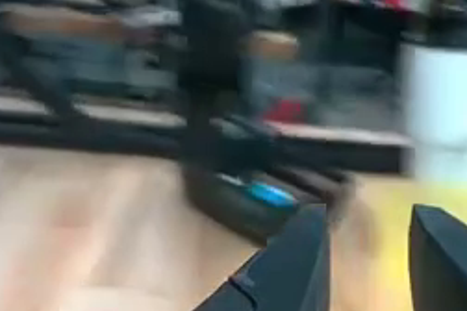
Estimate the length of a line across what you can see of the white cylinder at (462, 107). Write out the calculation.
Physical size ~ 12.8 cm
Edge pixels: (462, 49), (462, 184)
Size in the image = 184 - 49 = 135 px
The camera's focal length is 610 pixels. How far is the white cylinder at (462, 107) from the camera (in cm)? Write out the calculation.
Depth = focal length * physical size / size in the image = 610 * 12.8 / 135 = 57.8 cm
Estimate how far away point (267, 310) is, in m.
0.068
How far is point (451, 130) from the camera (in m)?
0.565
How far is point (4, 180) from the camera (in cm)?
59.8
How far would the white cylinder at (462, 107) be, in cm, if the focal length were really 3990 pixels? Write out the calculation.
Depth = focal length * physical size / size in the image = 3990 * 12.8 / 135 = 378.3 cm
